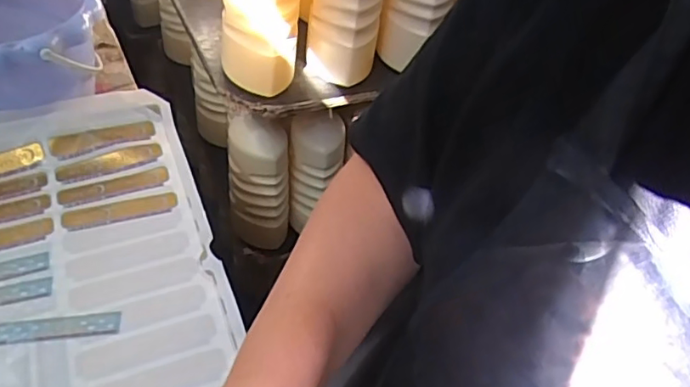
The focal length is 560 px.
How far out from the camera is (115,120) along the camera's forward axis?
54.5 cm

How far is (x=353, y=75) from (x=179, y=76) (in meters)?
0.71

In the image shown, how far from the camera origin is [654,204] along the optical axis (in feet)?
0.70

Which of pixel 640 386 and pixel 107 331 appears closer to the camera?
pixel 640 386

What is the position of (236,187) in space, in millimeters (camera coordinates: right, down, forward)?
(-141, -7, 735)

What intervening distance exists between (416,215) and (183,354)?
195 mm

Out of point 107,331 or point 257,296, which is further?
point 257,296

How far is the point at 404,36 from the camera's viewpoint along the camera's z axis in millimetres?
605

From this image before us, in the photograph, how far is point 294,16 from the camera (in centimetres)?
55.4

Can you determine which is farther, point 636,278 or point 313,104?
point 313,104

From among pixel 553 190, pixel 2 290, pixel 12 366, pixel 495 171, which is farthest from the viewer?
pixel 2 290

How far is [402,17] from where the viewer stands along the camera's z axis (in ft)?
1.95

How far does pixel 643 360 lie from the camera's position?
0.698 ft

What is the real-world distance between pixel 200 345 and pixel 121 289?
0.08 meters

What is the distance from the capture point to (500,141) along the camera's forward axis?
0.858 ft

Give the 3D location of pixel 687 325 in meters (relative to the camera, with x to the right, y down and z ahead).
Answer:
(0.120, 0.046, 0.197)

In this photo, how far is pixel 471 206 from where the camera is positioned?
283 mm

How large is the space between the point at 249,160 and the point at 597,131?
502 millimetres

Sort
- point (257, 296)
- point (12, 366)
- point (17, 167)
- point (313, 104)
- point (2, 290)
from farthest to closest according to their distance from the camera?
point (257, 296)
point (313, 104)
point (17, 167)
point (2, 290)
point (12, 366)

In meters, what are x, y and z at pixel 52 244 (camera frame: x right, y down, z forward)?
(-0.238, 0.042, 0.458)

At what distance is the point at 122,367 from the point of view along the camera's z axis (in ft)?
1.27

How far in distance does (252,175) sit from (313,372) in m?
0.44

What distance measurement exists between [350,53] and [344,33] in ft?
0.08
